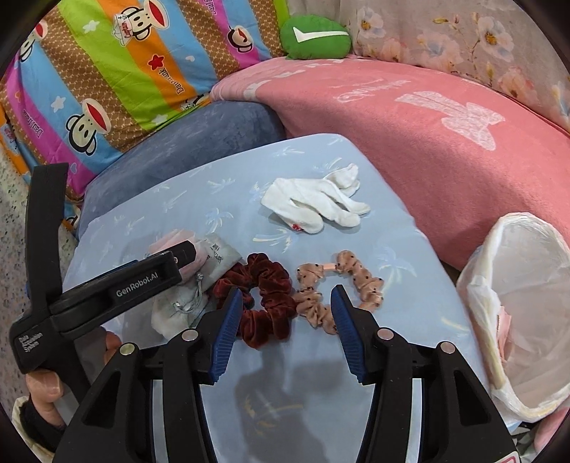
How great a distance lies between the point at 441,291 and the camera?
160 mm

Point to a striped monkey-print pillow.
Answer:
[124, 64]

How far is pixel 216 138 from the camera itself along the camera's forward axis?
56.2 centimetres

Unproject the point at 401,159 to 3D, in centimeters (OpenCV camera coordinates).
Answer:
(19.5, -13.7, 32.1)

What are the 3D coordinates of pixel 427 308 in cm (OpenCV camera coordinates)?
(12.1, 5.9, 15.4)

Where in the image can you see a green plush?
[314,36]

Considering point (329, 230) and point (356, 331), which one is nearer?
point (356, 331)

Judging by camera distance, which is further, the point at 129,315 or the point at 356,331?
the point at 129,315

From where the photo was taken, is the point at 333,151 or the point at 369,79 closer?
the point at 333,151

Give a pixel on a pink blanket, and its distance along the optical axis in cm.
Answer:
[427, 135], 25.8 cm

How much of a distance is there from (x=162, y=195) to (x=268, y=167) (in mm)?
203

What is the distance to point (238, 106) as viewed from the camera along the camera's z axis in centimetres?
61.9

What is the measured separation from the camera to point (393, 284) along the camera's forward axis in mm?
177

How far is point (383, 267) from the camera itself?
7.45 inches

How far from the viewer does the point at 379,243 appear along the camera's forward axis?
0.677 ft

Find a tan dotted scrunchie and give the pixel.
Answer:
[331, 285]

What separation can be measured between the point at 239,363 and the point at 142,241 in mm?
245

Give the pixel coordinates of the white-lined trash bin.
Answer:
(527, 313)

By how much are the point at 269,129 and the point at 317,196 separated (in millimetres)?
511

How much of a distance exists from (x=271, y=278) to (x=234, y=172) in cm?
22.2

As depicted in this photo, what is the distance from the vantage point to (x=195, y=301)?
7.19 inches

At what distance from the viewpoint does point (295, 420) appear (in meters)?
0.124

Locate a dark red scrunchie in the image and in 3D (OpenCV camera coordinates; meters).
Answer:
(263, 295), at (-0.019, 0.046, 0.175)
